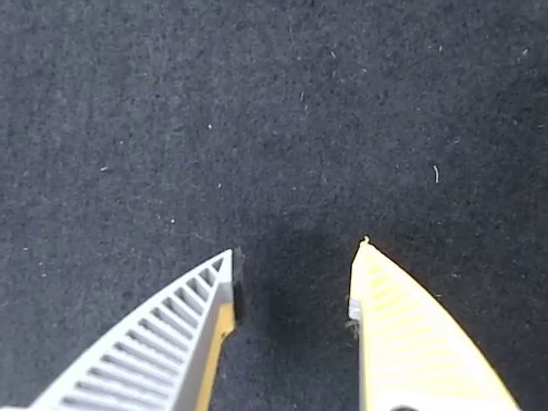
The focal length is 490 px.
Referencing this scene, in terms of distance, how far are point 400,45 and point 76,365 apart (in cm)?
12.2

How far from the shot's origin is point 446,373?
3.32 inches

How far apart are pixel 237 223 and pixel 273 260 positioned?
0.01m

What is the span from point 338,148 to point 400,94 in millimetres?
25

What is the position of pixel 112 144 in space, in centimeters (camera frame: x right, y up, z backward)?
(-5.0, 1.9, -15.1)

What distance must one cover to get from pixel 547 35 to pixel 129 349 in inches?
5.64

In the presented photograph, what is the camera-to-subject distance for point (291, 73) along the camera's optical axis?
14.9 centimetres

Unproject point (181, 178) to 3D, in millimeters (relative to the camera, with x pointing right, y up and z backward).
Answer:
(-28, 8, -149)

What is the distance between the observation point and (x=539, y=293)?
14.1 centimetres

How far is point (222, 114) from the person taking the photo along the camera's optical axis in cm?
14.9

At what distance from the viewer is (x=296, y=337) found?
0.472 ft

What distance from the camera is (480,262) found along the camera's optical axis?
0.466ft

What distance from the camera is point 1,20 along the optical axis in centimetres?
15.6

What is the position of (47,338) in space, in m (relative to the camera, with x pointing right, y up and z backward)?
(-0.067, -0.040, -0.148)

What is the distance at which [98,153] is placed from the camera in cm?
15.1

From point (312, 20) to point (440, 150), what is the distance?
2.19 inches

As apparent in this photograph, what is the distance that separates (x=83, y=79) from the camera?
0.502 ft

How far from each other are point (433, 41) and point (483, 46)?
0.048ft
